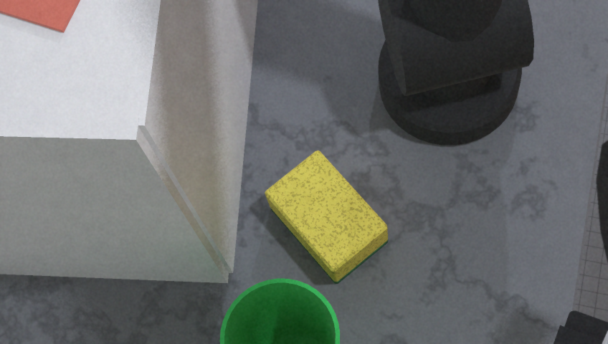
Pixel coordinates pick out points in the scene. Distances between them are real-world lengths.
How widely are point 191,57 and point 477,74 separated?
0.23m

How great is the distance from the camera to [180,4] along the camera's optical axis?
0.63m

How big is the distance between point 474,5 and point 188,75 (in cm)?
19.9

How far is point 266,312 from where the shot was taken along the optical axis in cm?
75.5

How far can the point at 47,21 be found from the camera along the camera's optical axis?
58.1cm

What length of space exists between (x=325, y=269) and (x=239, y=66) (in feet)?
0.58

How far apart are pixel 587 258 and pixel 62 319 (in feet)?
3.77

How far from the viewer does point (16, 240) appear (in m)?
0.76

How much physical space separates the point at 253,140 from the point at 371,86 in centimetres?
11.0

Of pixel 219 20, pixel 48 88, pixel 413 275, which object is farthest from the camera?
pixel 413 275

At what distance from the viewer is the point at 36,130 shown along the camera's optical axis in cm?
56.0

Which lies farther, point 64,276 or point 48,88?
point 64,276

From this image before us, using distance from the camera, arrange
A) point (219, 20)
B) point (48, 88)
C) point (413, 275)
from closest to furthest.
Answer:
1. point (48, 88)
2. point (219, 20)
3. point (413, 275)

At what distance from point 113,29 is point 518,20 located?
0.997 ft

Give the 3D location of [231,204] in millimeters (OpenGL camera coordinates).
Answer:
(-57, -26, -820)

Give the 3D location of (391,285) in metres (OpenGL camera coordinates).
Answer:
(0.068, -0.089, -0.821)

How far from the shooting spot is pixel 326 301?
70.5 centimetres

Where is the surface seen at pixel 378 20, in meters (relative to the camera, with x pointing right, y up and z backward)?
(0.065, 0.131, -0.905)

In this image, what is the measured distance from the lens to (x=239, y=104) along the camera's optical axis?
2.765 ft

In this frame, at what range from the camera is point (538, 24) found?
889mm

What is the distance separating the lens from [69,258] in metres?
0.79

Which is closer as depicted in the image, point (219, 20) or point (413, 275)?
point (219, 20)

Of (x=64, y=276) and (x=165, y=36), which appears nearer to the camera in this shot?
(x=165, y=36)
